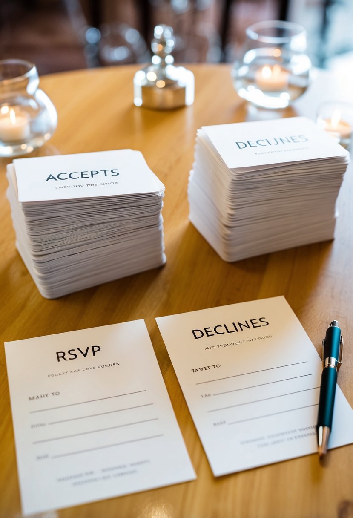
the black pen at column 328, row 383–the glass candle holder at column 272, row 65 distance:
50.4 cm
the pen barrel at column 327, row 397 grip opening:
1.1 cm
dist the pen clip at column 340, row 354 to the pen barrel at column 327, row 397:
5.8 cm
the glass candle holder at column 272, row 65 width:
9.0 cm
